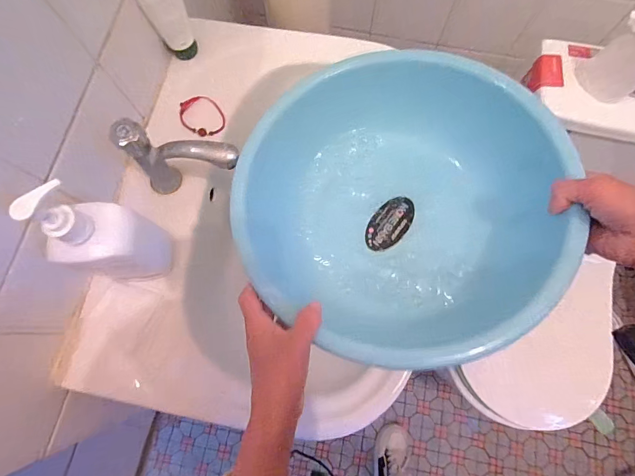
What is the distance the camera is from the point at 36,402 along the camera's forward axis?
0.393m

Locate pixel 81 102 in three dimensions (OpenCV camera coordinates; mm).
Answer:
(-262, -150, 378)

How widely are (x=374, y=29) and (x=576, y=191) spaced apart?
62.2 cm

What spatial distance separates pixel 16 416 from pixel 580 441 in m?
1.439

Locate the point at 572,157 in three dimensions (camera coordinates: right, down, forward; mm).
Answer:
(247, -78, 331)

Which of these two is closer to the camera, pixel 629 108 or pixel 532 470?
pixel 629 108

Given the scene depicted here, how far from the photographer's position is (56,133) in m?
0.354

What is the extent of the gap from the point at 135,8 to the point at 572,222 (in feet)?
1.818

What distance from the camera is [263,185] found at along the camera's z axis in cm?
44.5

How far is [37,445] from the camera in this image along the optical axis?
0.401m

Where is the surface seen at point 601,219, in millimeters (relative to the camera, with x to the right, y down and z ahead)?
(242, -16, 291)

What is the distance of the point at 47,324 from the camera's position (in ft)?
1.305

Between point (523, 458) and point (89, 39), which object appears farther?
point (523, 458)

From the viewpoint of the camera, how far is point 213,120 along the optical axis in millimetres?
498

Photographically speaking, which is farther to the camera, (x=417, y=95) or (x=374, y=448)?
(x=374, y=448)

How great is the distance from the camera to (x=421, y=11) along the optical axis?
0.702m

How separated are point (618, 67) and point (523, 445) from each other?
109.9 centimetres

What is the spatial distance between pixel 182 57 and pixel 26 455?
1.818 feet

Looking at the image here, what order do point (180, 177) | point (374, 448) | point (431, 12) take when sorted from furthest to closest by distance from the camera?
point (374, 448) > point (431, 12) > point (180, 177)

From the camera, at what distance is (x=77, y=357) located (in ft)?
1.310

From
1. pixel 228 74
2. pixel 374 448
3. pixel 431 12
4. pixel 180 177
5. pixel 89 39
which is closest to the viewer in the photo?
pixel 89 39

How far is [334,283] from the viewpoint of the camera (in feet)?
1.303

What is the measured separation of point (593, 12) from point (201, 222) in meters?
0.797
